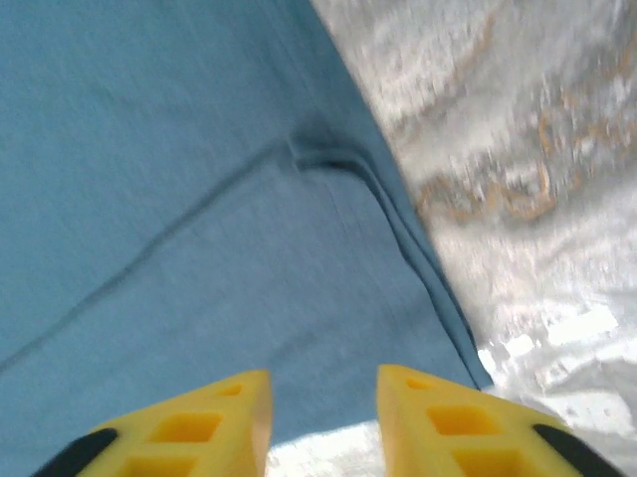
**Question:** farther from camera: point column 312, row 435 than point column 569, row 166? Return a boolean.
**Answer:** True

**Question:** Find the real distance, not the image one, between point column 240, row 158 and point column 101, row 115. Tell me briefly.
**Answer:** The direct distance between point column 240, row 158 and point column 101, row 115 works out to 7.5cm.

**Question:** Find out if point column 587, row 142 is farther than 8cm from the camera
Return a boolean.
**Answer:** True

